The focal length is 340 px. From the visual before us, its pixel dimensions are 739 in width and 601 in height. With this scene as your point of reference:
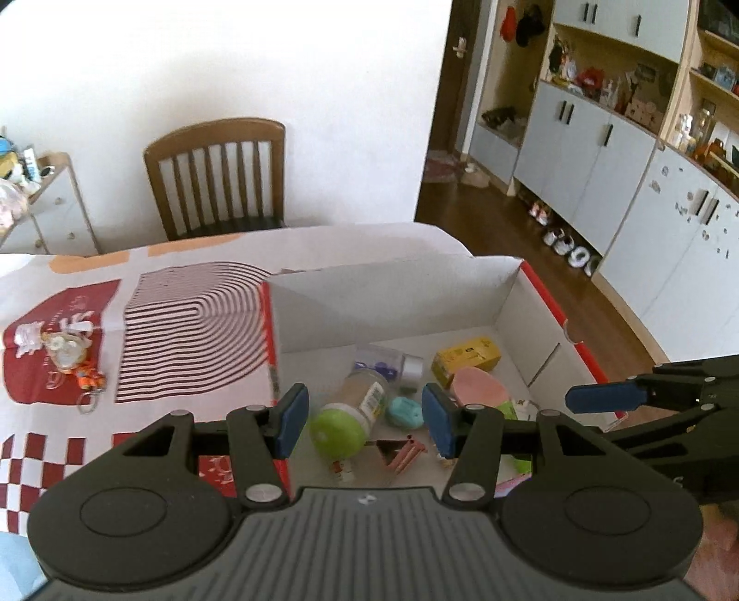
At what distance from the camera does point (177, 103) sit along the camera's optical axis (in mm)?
809

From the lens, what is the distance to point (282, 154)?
1006mm

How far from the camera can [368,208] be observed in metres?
1.319

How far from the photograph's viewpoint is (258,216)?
1.163m

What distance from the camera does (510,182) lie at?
93.96 inches

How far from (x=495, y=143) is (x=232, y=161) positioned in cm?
220.3

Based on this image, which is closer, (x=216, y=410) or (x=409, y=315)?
(x=216, y=410)

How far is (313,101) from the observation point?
0.955m

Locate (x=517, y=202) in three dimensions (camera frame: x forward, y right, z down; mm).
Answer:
(2413, 1173, -815)

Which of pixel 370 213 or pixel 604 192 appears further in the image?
pixel 604 192

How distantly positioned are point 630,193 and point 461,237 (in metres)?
1.066

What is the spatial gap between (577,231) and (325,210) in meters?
1.653

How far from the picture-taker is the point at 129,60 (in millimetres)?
640

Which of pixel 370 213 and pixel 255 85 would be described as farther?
pixel 370 213

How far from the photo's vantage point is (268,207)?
3.795 ft

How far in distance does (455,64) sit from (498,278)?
283.5cm

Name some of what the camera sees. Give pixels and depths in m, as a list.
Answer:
- cardboard box [467,296]: 0.382 m

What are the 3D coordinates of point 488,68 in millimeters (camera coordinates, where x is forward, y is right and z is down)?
(2217, 1009, -1973)
